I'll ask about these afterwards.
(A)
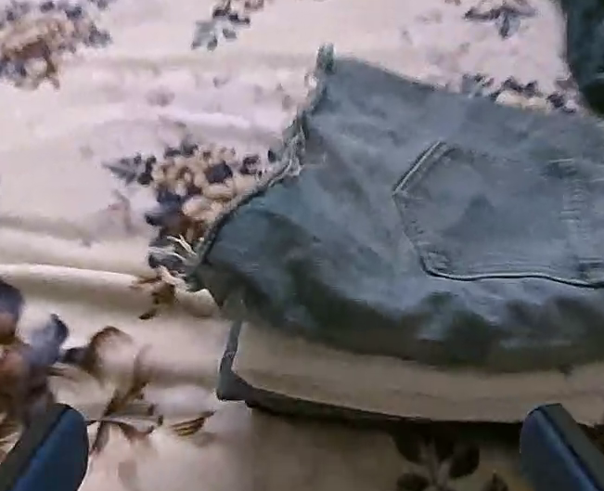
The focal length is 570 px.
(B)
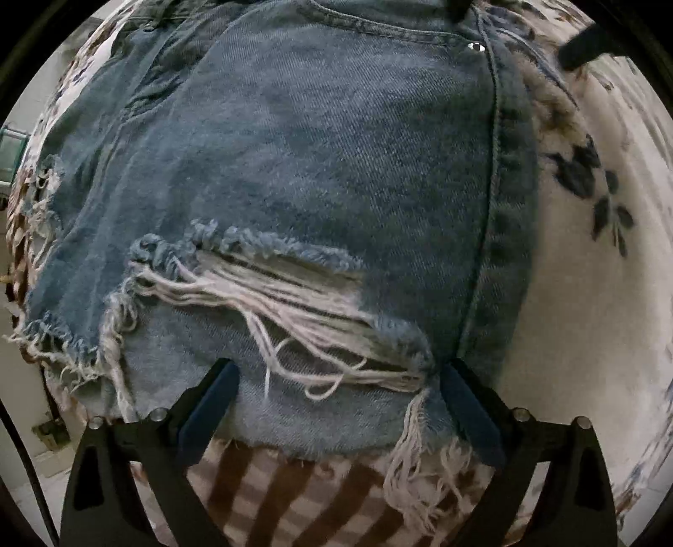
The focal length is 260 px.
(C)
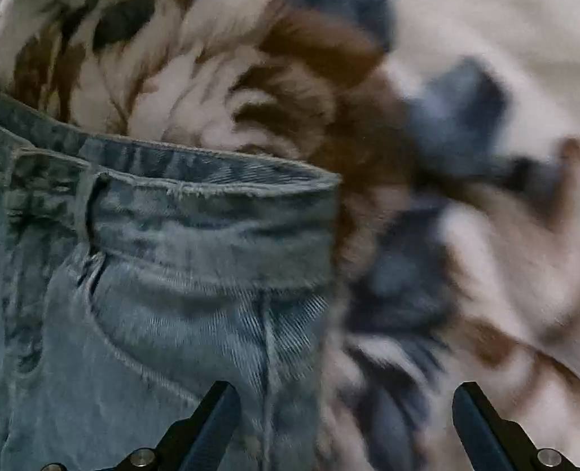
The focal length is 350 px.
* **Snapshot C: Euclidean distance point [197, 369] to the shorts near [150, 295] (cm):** 4.0
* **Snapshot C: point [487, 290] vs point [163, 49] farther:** point [163, 49]
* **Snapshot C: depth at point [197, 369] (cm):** 12.9
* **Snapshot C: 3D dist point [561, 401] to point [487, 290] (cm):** 4.9
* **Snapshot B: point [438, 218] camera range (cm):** 11.9
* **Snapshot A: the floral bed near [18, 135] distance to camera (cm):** 55.8
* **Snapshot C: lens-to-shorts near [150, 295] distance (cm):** 14.6
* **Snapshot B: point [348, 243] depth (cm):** 12.5
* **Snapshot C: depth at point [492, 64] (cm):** 8.5
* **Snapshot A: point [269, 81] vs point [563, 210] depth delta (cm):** 23.2
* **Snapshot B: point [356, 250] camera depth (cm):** 12.4
